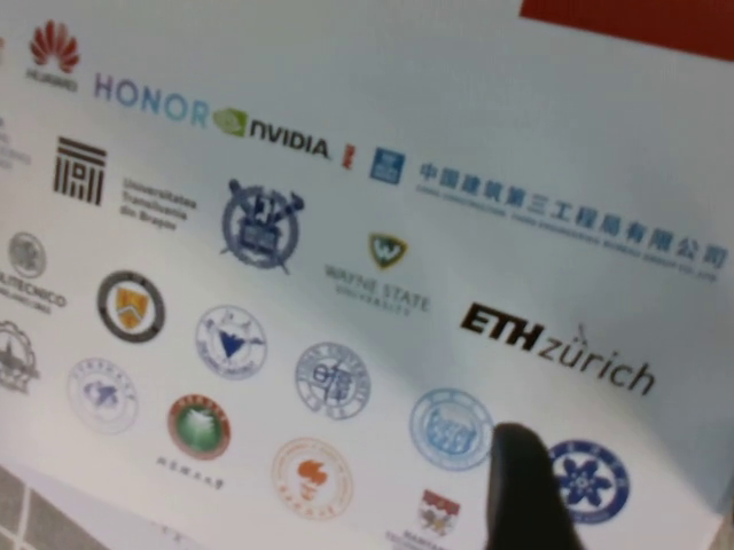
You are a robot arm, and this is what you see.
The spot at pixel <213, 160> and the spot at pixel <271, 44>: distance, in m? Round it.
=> 0.03 m
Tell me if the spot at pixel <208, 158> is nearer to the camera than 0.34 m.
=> Yes
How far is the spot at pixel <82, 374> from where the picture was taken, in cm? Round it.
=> 18 cm
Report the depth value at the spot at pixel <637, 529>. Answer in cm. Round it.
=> 13 cm
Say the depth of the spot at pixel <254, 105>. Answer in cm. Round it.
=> 14 cm
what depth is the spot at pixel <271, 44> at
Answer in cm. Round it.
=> 14 cm
